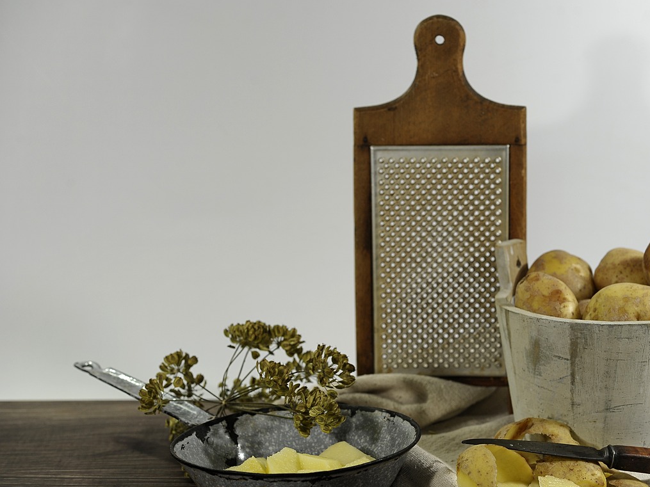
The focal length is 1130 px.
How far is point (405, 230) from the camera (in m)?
1.068
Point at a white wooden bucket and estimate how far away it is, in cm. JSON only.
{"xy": [605, 363], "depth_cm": 84.9}
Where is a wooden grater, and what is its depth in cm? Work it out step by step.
Position in the image: (435, 218)
Opposite edges: (425, 372), (448, 18)
Apparent span = sqrt((448 - 425)^2 + (372 - 18)^2) = 355 px
Physical span: about 33.5 cm
Distance = focal length * physical span / apparent span = 1130 * 33.5 / 355 = 106.6 cm
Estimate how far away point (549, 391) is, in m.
0.877
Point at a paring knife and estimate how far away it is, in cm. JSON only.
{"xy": [640, 460], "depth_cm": 82.2}
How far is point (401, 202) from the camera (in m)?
1.064
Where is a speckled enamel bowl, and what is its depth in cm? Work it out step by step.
Position in the image: (303, 486)
Opposite edges: (183, 466), (416, 441)
Apparent span = sqrt((416 - 183)^2 + (466 - 441)^2) = 234 px
Physical span: about 17.0 cm
Distance = focal length * physical span / apparent span = 1130 * 17.0 / 234 = 82.1 cm
